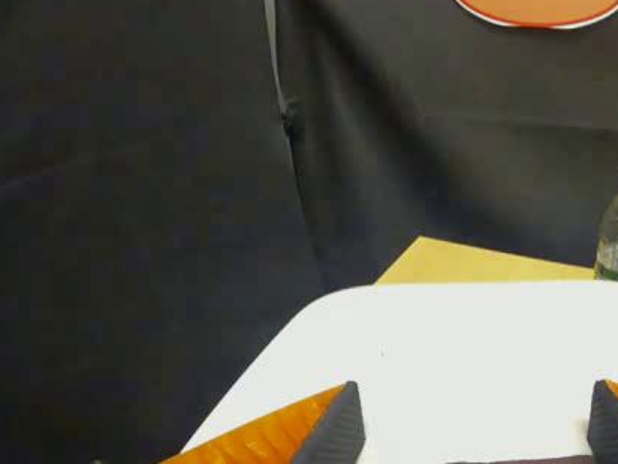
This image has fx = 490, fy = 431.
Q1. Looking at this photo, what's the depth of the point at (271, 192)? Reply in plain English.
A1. Relative to the camera, the point at (271, 192) sits at a depth of 806 millimetres.

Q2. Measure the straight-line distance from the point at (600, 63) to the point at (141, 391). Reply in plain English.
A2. A straight line from the point at (600, 63) to the point at (141, 391) would be 906 millimetres long.

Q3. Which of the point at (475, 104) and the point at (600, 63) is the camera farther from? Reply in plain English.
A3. Out of the point at (475, 104) and the point at (600, 63), the one further from the camera is the point at (475, 104).

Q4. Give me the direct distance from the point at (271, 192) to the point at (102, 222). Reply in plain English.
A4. The Euclidean distance from the point at (271, 192) to the point at (102, 222) measures 294 millimetres.

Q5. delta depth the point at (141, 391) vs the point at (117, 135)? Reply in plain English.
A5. In this image, the point at (141, 391) is behind the point at (117, 135) by roughly 121 millimetres.

